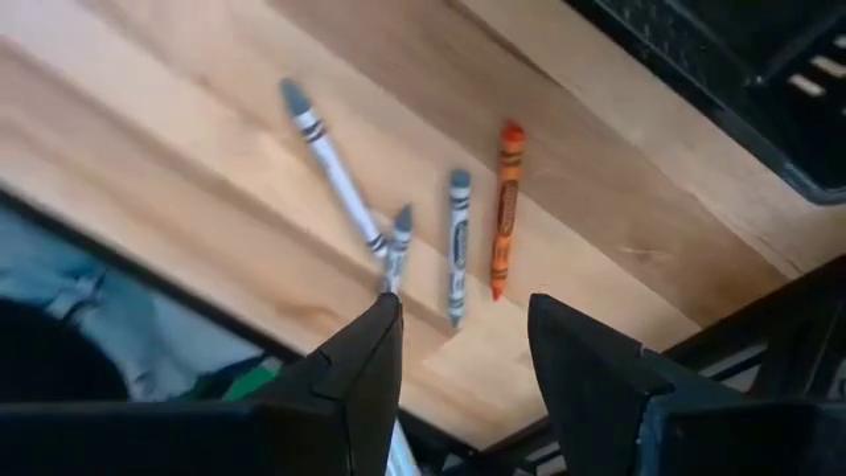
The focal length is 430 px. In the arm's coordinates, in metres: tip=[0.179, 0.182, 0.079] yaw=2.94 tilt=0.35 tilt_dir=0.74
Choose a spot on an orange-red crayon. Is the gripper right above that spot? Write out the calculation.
Orange-red crayon: at (512, 138)
Going straight down, the gripper lands at: (501, 161)
Error right in the image: about 0.004 m
Error up in the image: about 0.011 m
Image right, in the arm's axes = (cos(yaw), sin(yaw)) = (cos(2.94), sin(2.94)) = (-0.980, 0.200)
Image up, in the arm's axes = (-sin(yaw), cos(yaw)) = (-0.200, -0.980)
Move = error right * image right + error up * image up = 0.004 * (-0.980, 0.200) + 0.011 * (-0.200, -0.980) = (-0.006, -0.010) m
Target = tip + move = (0.179, 0.182) + (-0.006, -0.010) = (0.173, 0.172) m
Length of the move = sqrt((-0.006)^2 + (-0.010)^2) = 0.012 m
Lined up (within 0.02 m)? 0.012 < 0.02, so yes
